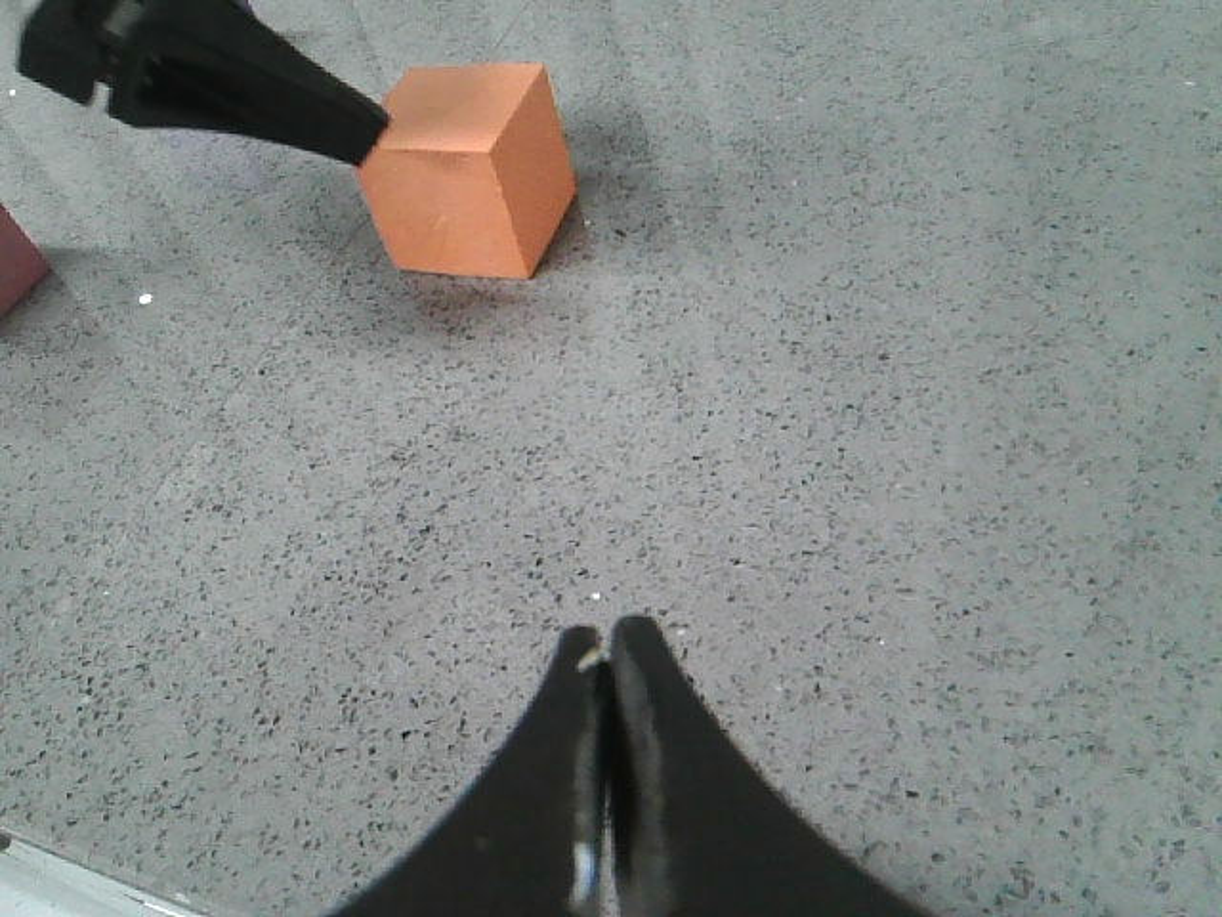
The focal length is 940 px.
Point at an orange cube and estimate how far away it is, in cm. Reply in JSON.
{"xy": [468, 182], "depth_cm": 34.8}
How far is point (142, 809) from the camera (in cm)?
25.8
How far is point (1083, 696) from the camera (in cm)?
23.1
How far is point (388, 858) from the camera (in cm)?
23.7
